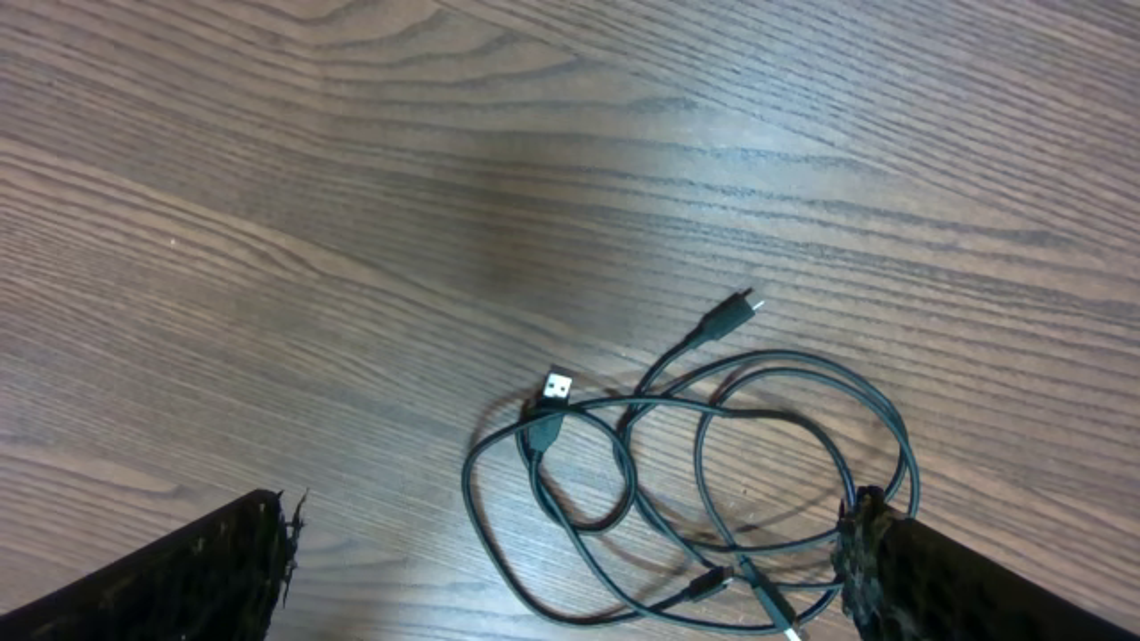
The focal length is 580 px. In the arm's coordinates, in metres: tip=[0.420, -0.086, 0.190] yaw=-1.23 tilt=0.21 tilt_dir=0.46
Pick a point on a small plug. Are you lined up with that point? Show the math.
Small plug: pixel (553, 399)
Where the gripper would land: (580, 291)
Error right in the picture: about -0.013 m
Error up in the picture: about -0.056 m
Picture right, in the arm's axes = (cos(yaw), sin(yaw)) = (cos(-1.23), sin(-1.23)) = (0.334, -0.942)
Picture up, in the arm's axes = (-sin(yaw), cos(yaw)) = (0.942, 0.334)
Move = error right * picture right + error up * picture up = -0.013 * (0.334, -0.942) + (-0.056) * (0.942, 0.334) = (-0.057, -0.006) m
Goal = tip + move = (0.420, -0.086) + (-0.057, -0.006) = (0.363, -0.092) m
Distance to move = sqrt((-0.057)^2 + (-0.006)^2) = 0.057 m
Lined up (within 0.02 m)? 0.057 >= 0.02, so no
